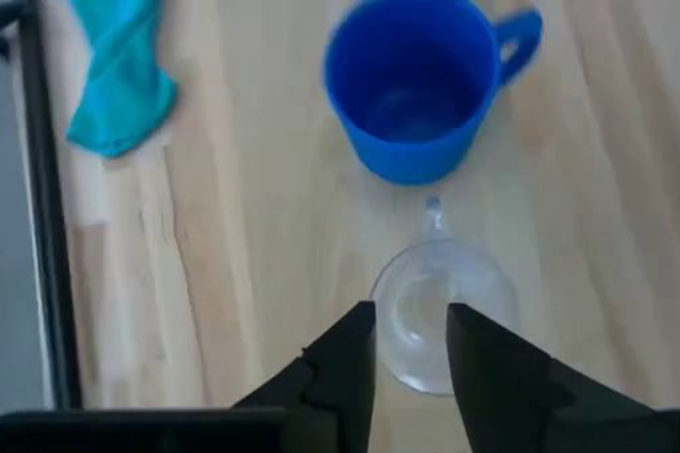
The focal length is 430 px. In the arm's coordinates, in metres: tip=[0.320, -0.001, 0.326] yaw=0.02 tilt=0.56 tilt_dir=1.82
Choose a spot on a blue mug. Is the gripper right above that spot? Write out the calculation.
Blue mug: at (417, 72)
Spot straight below the gripper: (427, 326)
Offset right in the picture ≈ -0.001 m
Offset up in the picture ≈ 0.153 m
Picture right, in the arm's axes = (cos(yaw), sin(yaw)) = (cos(0.02), sin(0.02)) = (1.000, 0.020)
Picture up, in the arm's axes = (-sin(yaw), cos(yaw)) = (-0.020, 1.000)
Move = offset right × picture right + offset up × picture up = -0.001 × (1.000, 0.020) + 0.153 × (-0.020, 1.000) = (-0.004, 0.153) m
Goal = tip + move = (0.320, -0.001) + (-0.004, 0.153) = (0.316, 0.152) m
Length of the move = √((-0.004)² + 0.153²) = 0.153 m
Lined up (within 0.02 m)? 0.153 ≥ 0.02, so no
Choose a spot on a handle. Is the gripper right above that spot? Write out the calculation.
Handle: at (519, 28)
Spot straight below the gripper: (427, 326)
Offset right in the picture ≈ 0.055 m
Offset up in the picture ≈ 0.155 m
Picture right, in the arm's axes = (cos(yaw), sin(yaw)) = (cos(0.02), sin(0.02)) = (1.000, 0.020)
Picture up, in the arm's axes = (-sin(yaw), cos(yaw)) = (-0.020, 1.000)
Move = offset right × picture right + offset up × picture up = 0.055 × (1.000, 0.020) + 0.155 × (-0.020, 1.000) = (0.052, 0.156) m
Goal = tip + move = (0.320, -0.001) + (0.052, 0.156) = (0.372, 0.155) m
Length of the move = √(0.052² + 0.156²) = 0.164 m
Lined up (within 0.02 m)? 0.164 ≥ 0.02, so no
